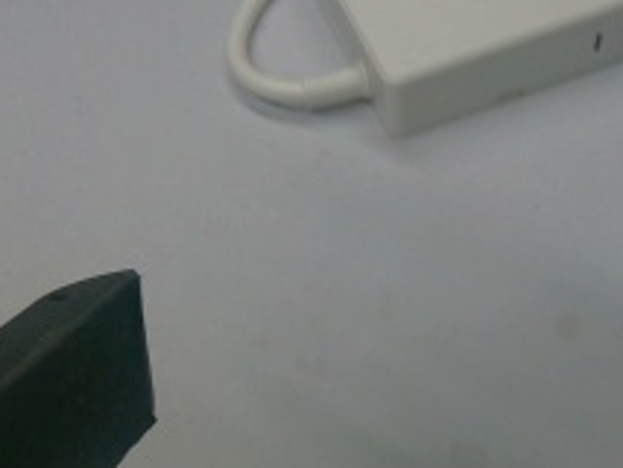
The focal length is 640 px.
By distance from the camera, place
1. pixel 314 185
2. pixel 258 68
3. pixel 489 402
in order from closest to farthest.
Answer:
pixel 489 402 < pixel 314 185 < pixel 258 68

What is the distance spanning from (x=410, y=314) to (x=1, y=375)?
0.377 ft

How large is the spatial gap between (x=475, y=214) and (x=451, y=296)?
2.7 cm

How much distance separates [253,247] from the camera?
18.8 cm

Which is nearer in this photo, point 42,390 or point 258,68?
point 42,390

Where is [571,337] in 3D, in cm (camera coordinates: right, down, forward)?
(6.6, 2.7, 15.4)

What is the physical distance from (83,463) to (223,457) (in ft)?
0.272

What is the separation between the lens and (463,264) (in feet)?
0.563

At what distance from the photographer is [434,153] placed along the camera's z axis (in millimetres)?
194

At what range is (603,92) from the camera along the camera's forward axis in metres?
0.195

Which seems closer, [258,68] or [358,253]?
[358,253]

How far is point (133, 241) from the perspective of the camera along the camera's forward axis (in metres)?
0.197

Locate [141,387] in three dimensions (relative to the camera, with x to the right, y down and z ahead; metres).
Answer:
(-0.023, 0.021, 0.091)

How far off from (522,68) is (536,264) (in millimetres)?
63

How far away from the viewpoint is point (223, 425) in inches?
6.33

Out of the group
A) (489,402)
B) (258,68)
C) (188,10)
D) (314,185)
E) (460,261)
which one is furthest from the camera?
(188,10)

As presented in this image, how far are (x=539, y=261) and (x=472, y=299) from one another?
2.2cm

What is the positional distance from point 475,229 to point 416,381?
0.048 metres

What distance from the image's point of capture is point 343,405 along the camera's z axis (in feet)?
0.516

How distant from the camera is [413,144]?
0.646 ft

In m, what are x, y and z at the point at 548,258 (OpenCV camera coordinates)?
(0.065, 0.007, 0.168)

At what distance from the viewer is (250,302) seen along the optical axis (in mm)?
178

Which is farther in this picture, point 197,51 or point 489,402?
point 197,51
